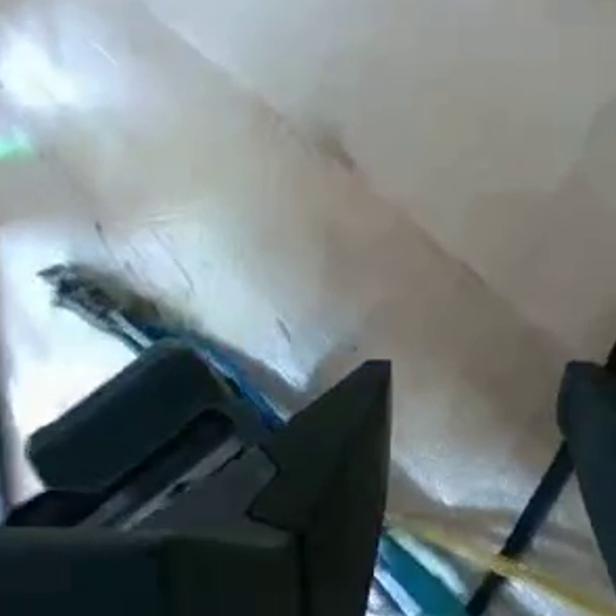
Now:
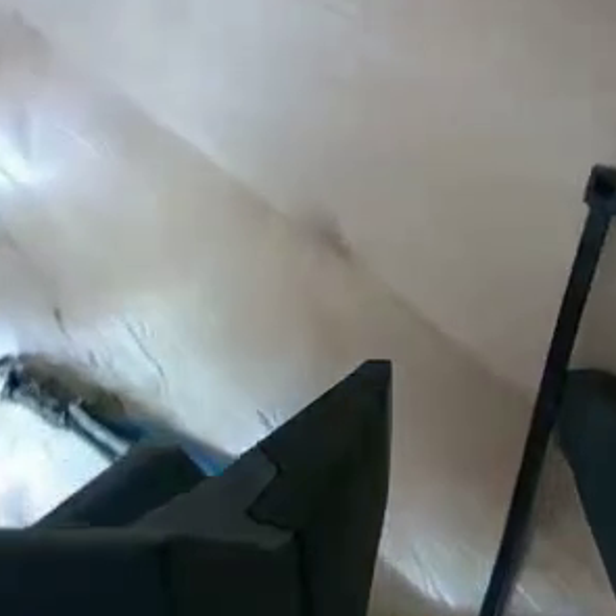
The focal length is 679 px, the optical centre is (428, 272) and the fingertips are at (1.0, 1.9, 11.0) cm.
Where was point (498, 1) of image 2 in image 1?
out of view
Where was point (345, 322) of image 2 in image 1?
[358, 238]
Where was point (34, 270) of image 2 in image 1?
[77, 185]
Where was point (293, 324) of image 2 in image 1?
[309, 239]
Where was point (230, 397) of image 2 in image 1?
[253, 306]
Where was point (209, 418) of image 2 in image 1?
[234, 324]
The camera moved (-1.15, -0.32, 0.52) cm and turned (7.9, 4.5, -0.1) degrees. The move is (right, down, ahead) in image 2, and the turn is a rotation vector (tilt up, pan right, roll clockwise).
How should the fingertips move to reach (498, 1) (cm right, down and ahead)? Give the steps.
Match in image 1: out of view, so can't triangulate
Depth ≈ 9.7 cm
Right of the camera = (x − centre x) × depth ÷ focal length = (498 − 428) × 9.7 ÷ 679 = 1.0 cm
Down from the camera = (y − centre y) × depth ÷ focal length = (1 − 272) × 9.7 ÷ 679 = -3.9 cm
Offset = (right, down, depth) − fingertips = (1.0, -3.9, 9.7) − (1.0, 1.9, 11.0) = (0.0, -5.8, -1.3) cm
Would the fingertips close on that exact spot? no
